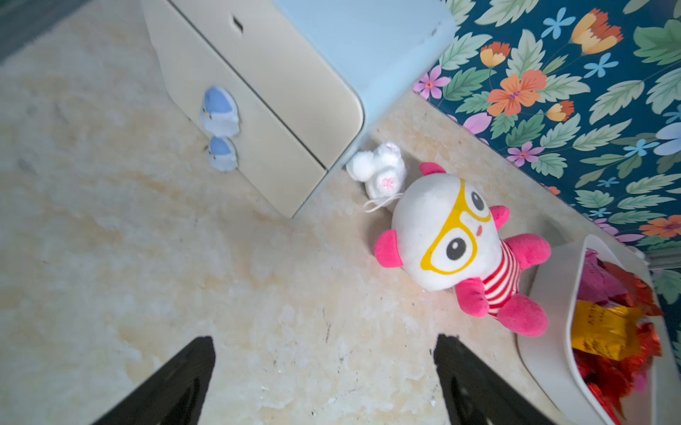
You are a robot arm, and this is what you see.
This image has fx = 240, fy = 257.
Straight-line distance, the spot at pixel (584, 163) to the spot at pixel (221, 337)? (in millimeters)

677

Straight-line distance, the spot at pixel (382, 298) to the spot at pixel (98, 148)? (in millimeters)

304

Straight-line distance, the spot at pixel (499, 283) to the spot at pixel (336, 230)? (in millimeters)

189

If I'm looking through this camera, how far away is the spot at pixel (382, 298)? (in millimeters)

269

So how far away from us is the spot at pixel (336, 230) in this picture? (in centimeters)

27.1

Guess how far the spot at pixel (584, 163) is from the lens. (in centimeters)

46.6

